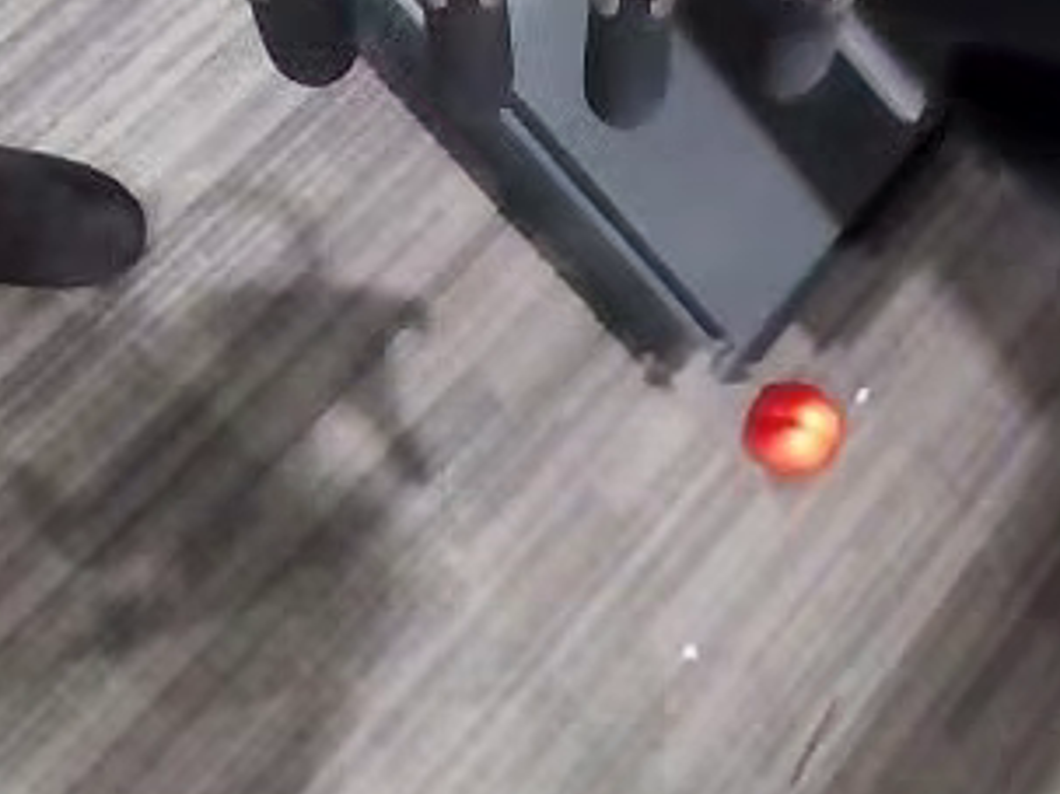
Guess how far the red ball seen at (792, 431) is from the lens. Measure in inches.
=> 24.2
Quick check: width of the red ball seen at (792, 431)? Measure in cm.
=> 6.1
